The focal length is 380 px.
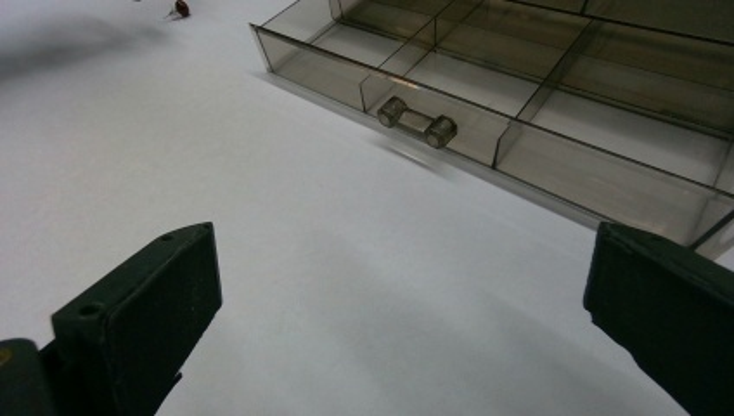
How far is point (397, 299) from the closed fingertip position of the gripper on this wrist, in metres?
0.031

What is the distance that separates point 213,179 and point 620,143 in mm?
183

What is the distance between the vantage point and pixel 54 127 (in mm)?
221

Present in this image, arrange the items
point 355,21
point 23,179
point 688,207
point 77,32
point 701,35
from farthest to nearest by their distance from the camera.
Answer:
point 77,32 → point 355,21 → point 23,179 → point 701,35 → point 688,207

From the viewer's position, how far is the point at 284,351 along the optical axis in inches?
4.87

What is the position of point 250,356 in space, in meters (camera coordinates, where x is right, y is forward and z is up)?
(-0.038, 0.124, -0.049)

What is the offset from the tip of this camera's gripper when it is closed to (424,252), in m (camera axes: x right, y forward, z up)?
(0.013, 0.028, -0.010)

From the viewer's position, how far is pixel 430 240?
0.469 ft

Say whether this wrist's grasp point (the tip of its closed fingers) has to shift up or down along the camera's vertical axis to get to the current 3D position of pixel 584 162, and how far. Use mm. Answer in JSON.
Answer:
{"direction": "up", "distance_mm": 22}

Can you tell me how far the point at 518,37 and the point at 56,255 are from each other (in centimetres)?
23.2

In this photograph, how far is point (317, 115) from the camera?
0.645 ft

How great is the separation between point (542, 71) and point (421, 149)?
0.248 ft

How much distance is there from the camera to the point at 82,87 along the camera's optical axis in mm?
245

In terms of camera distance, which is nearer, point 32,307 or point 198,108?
point 32,307

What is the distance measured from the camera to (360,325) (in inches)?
4.96

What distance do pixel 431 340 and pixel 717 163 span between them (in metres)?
0.135

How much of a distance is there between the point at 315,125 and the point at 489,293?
117 mm

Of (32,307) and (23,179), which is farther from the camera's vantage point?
(23,179)

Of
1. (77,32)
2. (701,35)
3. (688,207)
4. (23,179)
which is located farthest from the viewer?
(77,32)

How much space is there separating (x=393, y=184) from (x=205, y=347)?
95 millimetres

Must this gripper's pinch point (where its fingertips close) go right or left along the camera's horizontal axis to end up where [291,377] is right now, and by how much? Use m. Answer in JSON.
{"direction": "left", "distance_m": 0.032}

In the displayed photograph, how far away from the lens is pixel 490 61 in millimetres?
199

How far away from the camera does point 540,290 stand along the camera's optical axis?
12.6cm

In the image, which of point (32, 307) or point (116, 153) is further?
point (116, 153)

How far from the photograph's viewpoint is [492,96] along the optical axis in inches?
7.44

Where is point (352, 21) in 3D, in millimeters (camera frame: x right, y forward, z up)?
(-9, 243, 120)

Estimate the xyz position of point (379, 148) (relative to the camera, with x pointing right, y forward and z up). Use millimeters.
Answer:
(6, 176, 28)
